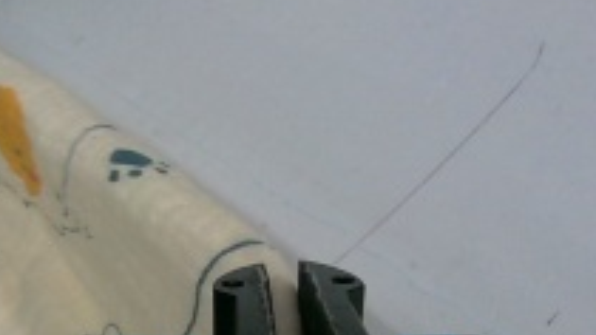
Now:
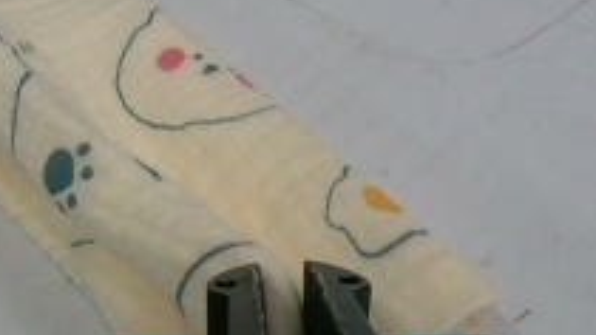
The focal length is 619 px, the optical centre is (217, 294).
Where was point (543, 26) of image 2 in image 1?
[341, 254]
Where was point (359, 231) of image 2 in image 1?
out of view
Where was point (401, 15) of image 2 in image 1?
hidden
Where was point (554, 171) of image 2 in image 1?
out of view
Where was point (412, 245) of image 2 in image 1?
out of view
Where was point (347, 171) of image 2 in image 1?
out of view
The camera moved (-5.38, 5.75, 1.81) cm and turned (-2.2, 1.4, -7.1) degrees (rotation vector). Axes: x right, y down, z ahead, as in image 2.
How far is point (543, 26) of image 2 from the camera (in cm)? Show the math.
Match in image 1: (341, 254)
Lens distortion: small
With the camera's turn undone = (341, 254) rotated by (2.2, -1.4, 7.1) degrees = (331, 245)
Parallax in y = 245 − 26 = 219 px
Pixels from centre = 245 − 294 = -49 px
Depth = (focal length × move down − pixels from centre × move ahead) ÷ parallax = (619 × 5.75 − (-49) × 1.81) ÷ 219 = (3559.25 − (-88.69)) ÷ 219 = 3647.94 ÷ 219 = 16.7 cm
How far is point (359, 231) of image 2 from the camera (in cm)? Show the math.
Match in image 1: out of view, so can't triangulate
Depth by eye ≈ 12.2 cm
